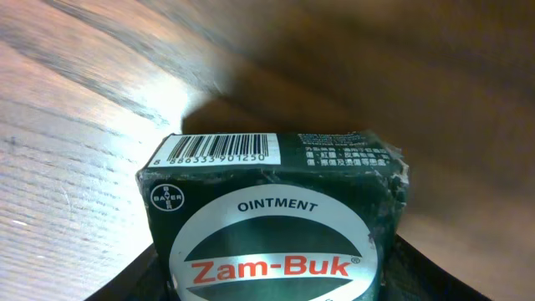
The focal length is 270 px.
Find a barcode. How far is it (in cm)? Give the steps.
Position in the image: (220, 149)
Edges: (158, 151), (278, 148)
Size in the image = sqrt((278 - 158)**2 + (151 - 148)**2) = 120 px
True size ~ 3.1 cm
Distance from the camera = focal length * true size / size in the image = 270 * 3.1 / 120 = 7.0 cm
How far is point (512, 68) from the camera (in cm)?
7.4
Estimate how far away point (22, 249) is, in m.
0.110
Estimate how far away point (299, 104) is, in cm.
8.1
